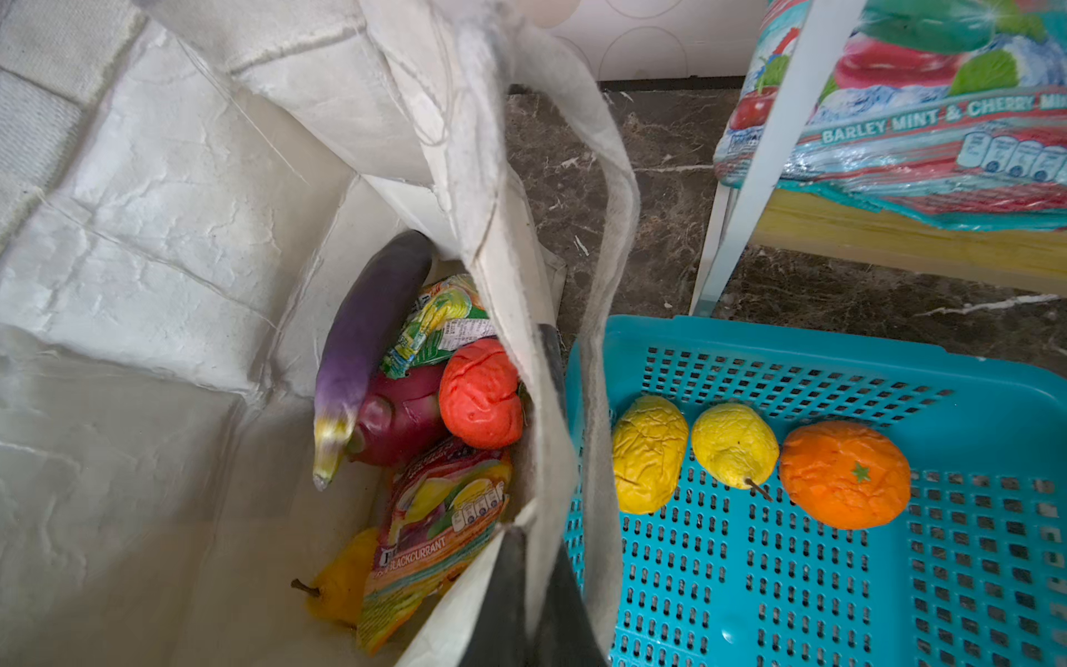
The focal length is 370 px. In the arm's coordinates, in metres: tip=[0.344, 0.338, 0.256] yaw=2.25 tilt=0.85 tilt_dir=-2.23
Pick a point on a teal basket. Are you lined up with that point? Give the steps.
Teal basket: at (757, 587)
Going straight down, the gripper lands at: (603, 495)
Offset right in the image ≈ 0.106 m
Offset up in the image ≈ -0.058 m
Image right, in the arm's axes = (cos(yaw), sin(yaw)) = (cos(2.25), sin(2.25)) = (-0.628, 0.778)
Image up, in the arm's axes = (-sin(yaw), cos(yaw)) = (-0.778, -0.628)
Move = offset right × image right + offset up × image up = 0.106 × (-0.628, 0.778) + (-0.058) × (-0.778, -0.628) = (-0.021, 0.119) m
Goal = tip + move = (0.344, 0.338) + (-0.021, 0.119) = (0.323, 0.457) m
Length of the move = √((-0.021)² + 0.119²) = 0.121 m
Lined up (within 0.02 m)? 0.121 ≥ 0.02, so no
